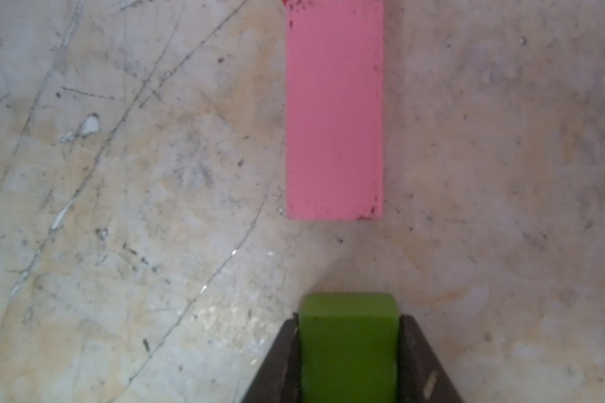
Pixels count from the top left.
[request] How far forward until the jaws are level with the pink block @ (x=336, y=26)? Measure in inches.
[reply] about 1.2in
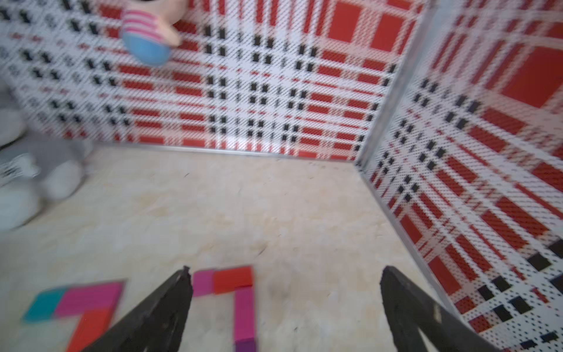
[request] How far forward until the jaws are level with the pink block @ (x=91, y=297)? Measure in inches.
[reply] about 4.1in
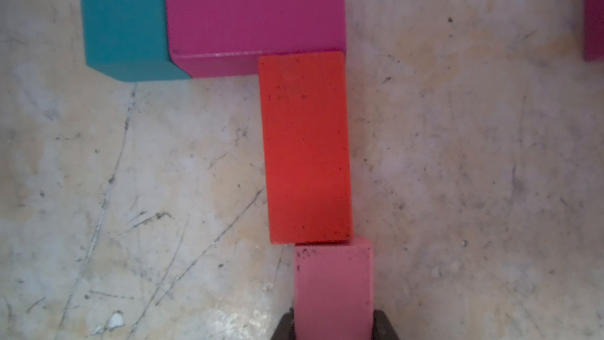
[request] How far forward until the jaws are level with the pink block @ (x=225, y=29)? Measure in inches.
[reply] about 1.3in
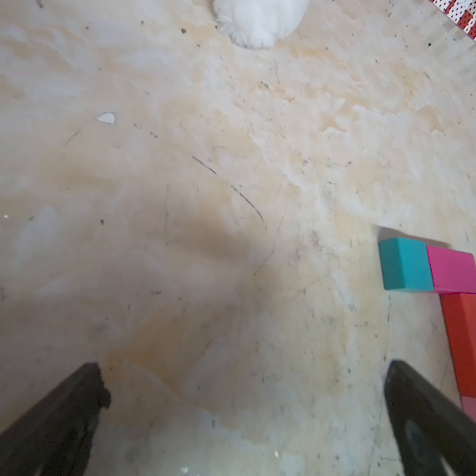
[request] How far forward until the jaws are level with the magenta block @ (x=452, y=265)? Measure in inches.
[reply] about 4.2in
